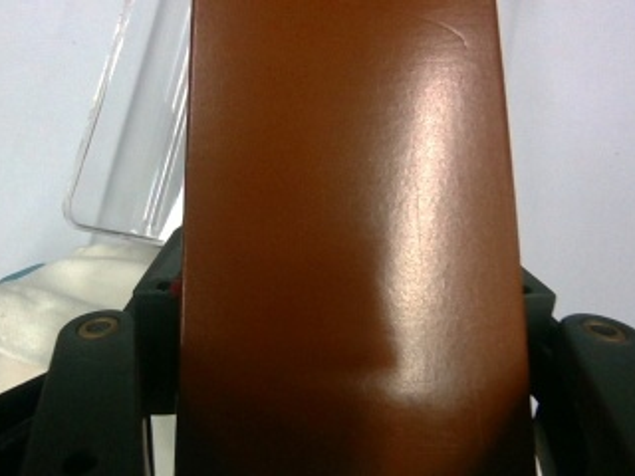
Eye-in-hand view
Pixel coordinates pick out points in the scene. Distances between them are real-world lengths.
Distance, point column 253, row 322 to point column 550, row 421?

A straight line from point column 253, row 322 to point column 550, row 421 would be 5.3 cm long.

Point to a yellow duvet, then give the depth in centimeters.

I don't see a yellow duvet.

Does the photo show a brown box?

yep

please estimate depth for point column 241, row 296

Point column 241, row 296 has a depth from the camera of 7.0 cm.

